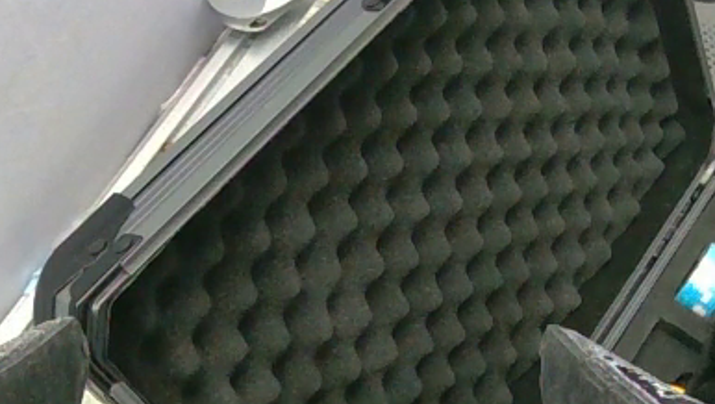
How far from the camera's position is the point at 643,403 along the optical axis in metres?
0.102

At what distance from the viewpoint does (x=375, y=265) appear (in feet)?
1.045

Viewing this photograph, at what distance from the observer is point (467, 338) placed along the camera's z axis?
0.364m

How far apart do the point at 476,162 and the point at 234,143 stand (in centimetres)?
13.9

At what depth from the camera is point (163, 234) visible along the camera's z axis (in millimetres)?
230

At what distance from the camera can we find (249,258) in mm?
277

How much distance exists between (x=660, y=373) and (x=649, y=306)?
0.112 feet

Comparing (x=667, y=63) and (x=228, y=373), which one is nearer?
(x=228, y=373)

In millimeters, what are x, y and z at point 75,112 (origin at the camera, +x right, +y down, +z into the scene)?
(-169, -53, 476)

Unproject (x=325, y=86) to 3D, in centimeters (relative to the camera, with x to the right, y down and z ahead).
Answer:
(-1.2, -4.0, 28.3)

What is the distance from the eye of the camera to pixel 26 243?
483 millimetres

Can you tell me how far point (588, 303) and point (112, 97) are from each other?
1.025 feet

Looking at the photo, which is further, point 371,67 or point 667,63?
point 667,63

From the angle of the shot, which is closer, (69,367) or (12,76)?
(69,367)

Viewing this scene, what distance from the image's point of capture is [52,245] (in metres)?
0.510

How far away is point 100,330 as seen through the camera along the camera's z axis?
22.0 cm

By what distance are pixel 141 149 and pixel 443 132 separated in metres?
0.279

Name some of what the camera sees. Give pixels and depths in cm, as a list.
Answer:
- raised lid (430, 280): 34.2 cm
